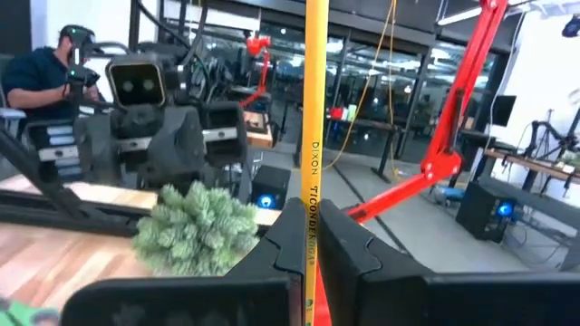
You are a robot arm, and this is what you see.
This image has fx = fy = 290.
Let me know the depth of the spot at column 190, row 138.
Depth: 0.26 m.

For the spot at column 501, row 225 and the spot at column 257, row 140, which is farther from the camera?
That would be the spot at column 501, row 225.

Which is more close to camera, the spot at column 353, row 75 or the spot at column 457, row 290?
That's the spot at column 457, row 290.

How far away from the viewer does the spot at column 214, row 198 sit?
Looks like 0.36 m.

Give me the depth of the spot at column 381, row 87.
Looks like 4.55 m.

Straight-line distance, the spot at column 190, row 138 to the spot at column 457, row 290?
Around 0.25 m.

